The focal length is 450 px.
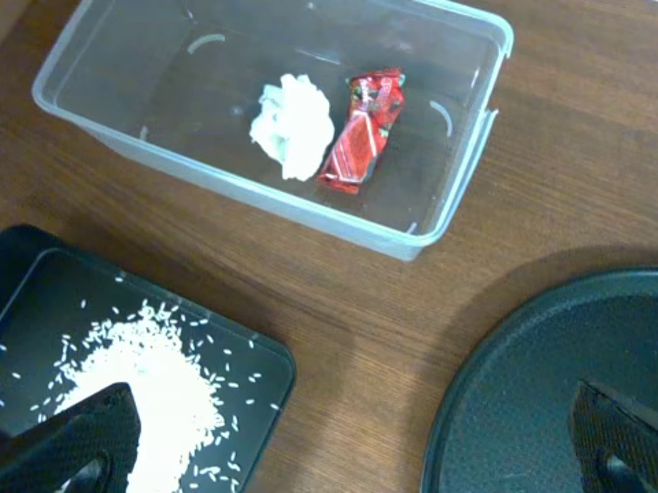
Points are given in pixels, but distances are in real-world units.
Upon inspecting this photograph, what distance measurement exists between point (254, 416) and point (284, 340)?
0.063 metres

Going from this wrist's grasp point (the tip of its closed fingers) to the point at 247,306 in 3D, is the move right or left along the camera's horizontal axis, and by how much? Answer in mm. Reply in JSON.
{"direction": "left", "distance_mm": 73}

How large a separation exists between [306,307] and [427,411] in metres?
0.126

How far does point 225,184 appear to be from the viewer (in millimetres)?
337

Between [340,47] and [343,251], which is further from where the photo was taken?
[340,47]

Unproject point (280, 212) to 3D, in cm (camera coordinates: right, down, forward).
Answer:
(-4.1, -2.9, 38.4)

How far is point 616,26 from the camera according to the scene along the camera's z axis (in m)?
0.421

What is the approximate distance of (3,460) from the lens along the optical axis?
0.215ft

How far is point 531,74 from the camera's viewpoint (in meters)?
0.415

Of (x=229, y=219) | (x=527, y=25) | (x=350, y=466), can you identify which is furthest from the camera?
(x=527, y=25)

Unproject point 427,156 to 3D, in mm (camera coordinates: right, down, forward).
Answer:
(89, -81, 397)

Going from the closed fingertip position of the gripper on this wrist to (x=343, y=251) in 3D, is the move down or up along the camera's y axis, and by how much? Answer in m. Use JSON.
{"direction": "up", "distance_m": 0.030}

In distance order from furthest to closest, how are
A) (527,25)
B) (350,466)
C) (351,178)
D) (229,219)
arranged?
(527,25)
(229,219)
(351,178)
(350,466)

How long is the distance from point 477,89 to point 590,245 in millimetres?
163

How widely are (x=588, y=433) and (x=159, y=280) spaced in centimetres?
36.3

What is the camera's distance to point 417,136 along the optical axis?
0.404 meters

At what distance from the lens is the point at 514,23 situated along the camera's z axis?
17.03 inches

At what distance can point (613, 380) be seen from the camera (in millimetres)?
329

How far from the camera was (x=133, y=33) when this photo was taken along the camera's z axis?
39.8 centimetres

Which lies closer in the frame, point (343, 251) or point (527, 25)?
point (343, 251)

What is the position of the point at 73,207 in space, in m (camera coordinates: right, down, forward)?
(-0.233, -0.036, 0.420)

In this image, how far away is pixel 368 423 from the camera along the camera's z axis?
34.1cm

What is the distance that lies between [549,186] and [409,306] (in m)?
0.165

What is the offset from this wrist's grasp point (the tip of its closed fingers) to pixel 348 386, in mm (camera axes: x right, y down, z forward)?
(11, 77, 256)

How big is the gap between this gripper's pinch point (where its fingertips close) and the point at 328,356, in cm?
27.0

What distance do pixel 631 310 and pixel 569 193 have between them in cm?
10.9
